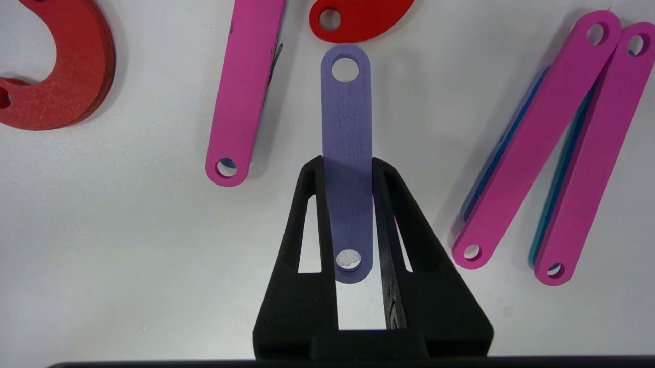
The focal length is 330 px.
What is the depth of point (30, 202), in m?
0.164
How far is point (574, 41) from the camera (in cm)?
14.3
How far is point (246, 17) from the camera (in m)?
0.137
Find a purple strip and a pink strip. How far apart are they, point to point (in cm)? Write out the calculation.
Purple strip: at (346, 117), depth ≈ 12.0 cm
Pink strip: at (245, 92), depth ≈ 14.6 cm
Gap in the image plane ≈ 4.6 cm
Depth gap = 14.6 - 12.0 = 2.6 cm
Straight-line distance = √(gap in the image plane² + depth gap²) = √(4.6² + 2.6²) = 5.3 cm
